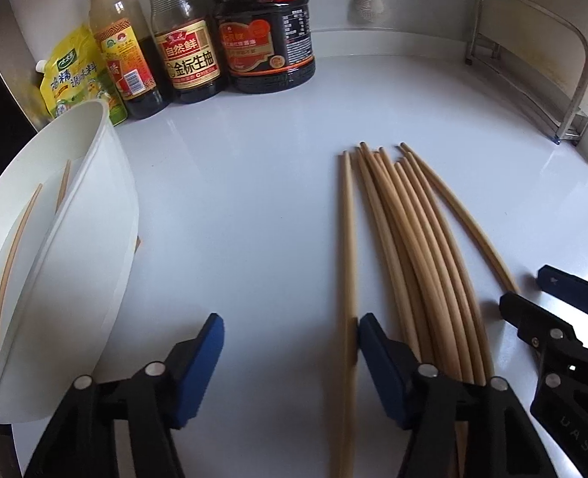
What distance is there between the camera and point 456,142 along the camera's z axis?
0.624 feet

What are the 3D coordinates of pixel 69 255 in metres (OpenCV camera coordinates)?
(-0.098, 0.006, 0.084)

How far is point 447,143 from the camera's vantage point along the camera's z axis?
18.9cm

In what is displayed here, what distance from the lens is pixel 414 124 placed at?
0.674ft

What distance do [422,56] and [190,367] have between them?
46.8 centimetres

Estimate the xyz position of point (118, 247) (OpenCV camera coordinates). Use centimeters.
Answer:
(-10.0, 0.4, 12.7)

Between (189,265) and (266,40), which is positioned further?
(266,40)

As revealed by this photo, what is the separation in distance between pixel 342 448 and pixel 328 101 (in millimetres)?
273

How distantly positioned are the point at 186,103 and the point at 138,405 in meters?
0.319

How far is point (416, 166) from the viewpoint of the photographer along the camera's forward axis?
170 mm

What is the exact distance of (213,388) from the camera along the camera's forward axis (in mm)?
113

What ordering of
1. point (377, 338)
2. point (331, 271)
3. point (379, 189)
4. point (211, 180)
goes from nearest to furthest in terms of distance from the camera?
point (377, 338) → point (331, 271) → point (379, 189) → point (211, 180)

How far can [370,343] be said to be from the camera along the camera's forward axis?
96 millimetres

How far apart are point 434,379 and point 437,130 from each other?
0.216 metres

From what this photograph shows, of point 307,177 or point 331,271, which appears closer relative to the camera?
point 331,271

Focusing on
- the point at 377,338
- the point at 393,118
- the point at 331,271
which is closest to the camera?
the point at 377,338

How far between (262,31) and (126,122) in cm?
22.0

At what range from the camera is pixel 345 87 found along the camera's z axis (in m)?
0.248

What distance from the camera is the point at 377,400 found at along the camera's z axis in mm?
103

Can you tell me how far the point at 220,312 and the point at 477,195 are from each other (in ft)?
0.630

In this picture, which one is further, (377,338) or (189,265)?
(189,265)

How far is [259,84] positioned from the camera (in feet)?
0.800

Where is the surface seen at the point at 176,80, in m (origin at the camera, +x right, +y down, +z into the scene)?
(-0.134, -0.184, 0.240)
